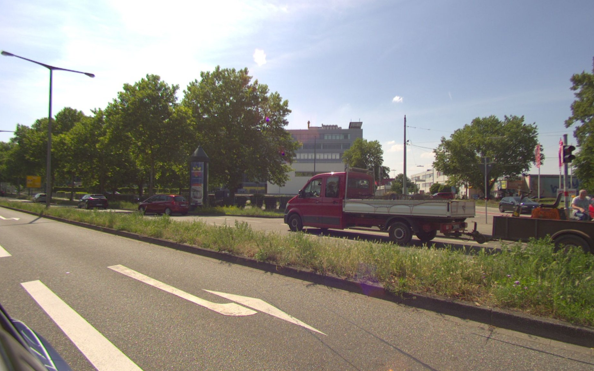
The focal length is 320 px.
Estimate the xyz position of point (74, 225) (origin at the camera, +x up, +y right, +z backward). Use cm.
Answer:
(-167, -968, -1399)

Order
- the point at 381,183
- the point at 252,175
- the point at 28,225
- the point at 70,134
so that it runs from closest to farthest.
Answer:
the point at 381,183 → the point at 28,225 → the point at 252,175 → the point at 70,134

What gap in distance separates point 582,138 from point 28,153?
307 ft

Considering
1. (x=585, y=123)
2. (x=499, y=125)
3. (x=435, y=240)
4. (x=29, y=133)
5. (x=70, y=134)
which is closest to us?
(x=435, y=240)

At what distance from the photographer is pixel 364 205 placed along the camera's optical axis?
10387 mm

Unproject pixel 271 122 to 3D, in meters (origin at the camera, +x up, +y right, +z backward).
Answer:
(7.07, -2.95, -36.90)

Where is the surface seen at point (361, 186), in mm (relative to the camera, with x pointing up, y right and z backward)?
(-39, 2137, -10649)

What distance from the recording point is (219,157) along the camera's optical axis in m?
34.7

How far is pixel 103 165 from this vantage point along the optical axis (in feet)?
125

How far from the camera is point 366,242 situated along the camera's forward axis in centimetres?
1017

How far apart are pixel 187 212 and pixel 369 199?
612 inches

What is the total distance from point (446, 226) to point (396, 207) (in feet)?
4.68

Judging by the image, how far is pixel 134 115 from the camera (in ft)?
99.4

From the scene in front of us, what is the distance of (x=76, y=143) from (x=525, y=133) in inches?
3581

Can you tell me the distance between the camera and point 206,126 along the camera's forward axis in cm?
3453

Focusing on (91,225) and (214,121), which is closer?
(91,225)

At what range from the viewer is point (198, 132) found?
113 feet

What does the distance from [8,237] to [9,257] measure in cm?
466

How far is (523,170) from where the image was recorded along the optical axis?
77586 mm

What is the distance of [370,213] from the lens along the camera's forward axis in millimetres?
10179

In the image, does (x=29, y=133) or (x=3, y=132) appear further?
(x=29, y=133)

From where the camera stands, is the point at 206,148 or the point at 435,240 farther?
the point at 206,148

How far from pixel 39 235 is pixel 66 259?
18.6ft
